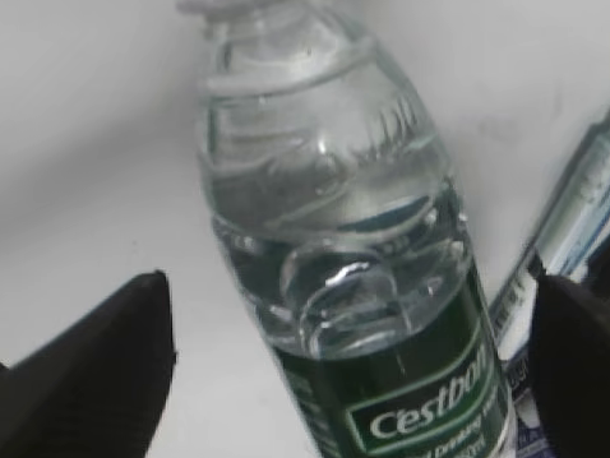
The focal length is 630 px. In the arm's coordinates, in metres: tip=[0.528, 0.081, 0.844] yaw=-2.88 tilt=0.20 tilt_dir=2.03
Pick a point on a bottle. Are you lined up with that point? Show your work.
Bottle: at (340, 220)
Spot straight below the gripper: (346, 284)
Gap right in the image ≈ -0.001 m
Gap up in the image ≈ 0.014 m
Image right, in the arm's axes = (cos(yaw), sin(yaw)) = (cos(-2.88), sin(-2.88)) = (-0.966, -0.259)
Image up, in the arm's axes = (-sin(yaw), cos(yaw)) = (0.259, -0.966)
Move = gap right * image right + gap up * image up = -0.001 * (-0.966, -0.259) + 0.014 * (0.259, -0.966) = (0.005, -0.013) m
Target = tip + move = (0.528, 0.081) + (0.005, -0.013) = (0.533, 0.068) m
Length of the move = sqrt(0.005^2 + (-0.013)^2) = 0.014 m
Lined up (within 0.02 m)? 0.014 < 0.02, so yes
